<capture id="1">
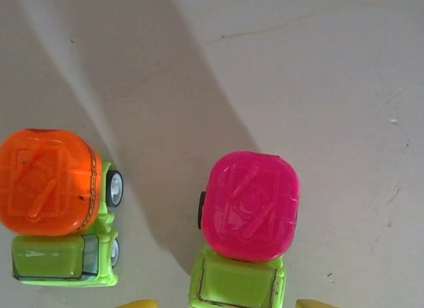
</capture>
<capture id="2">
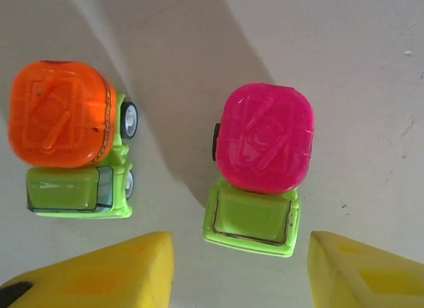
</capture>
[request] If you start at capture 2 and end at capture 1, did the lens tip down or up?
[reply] Up
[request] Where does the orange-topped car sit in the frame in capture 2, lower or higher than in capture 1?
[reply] Higher
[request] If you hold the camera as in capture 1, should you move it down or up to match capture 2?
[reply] Down
